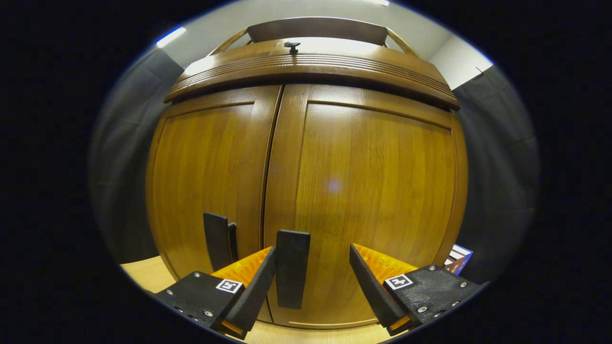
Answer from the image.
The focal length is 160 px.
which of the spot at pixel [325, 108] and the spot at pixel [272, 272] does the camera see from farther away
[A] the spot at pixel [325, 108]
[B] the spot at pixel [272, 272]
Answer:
[A]
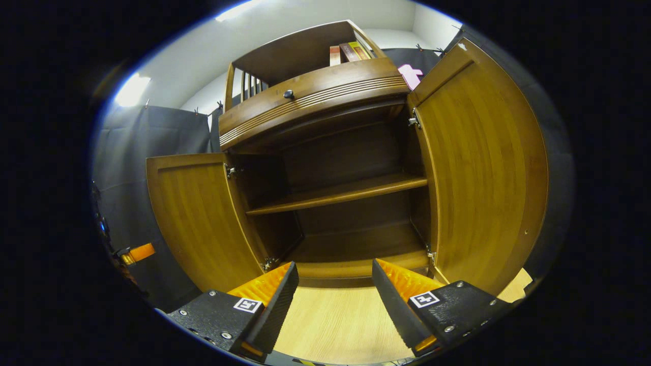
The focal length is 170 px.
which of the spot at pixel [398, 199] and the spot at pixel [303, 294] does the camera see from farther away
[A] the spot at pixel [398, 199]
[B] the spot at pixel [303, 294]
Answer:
[A]
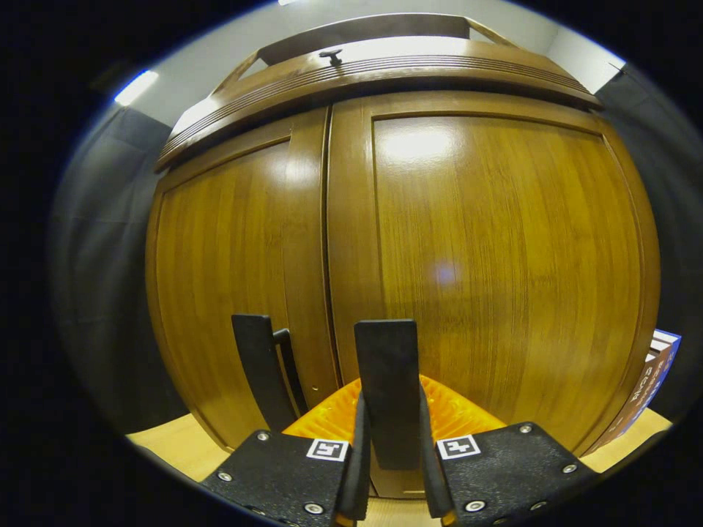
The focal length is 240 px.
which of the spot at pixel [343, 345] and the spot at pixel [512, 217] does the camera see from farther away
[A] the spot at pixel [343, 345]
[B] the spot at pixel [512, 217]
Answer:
[A]
